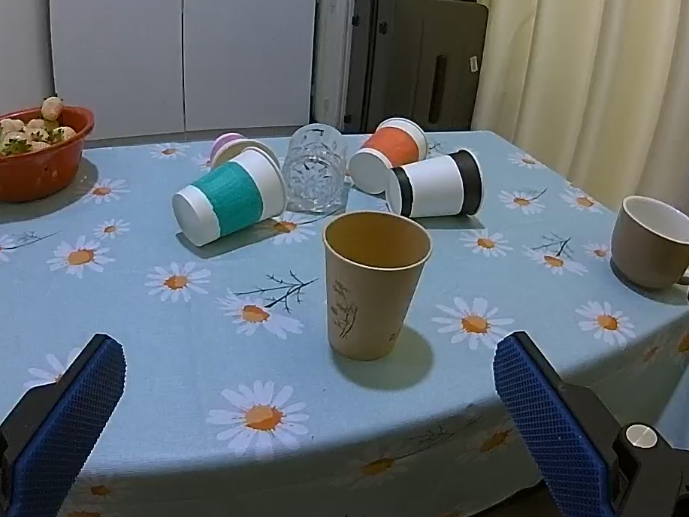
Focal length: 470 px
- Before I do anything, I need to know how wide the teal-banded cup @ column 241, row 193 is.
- approximately 6.1 centimeters
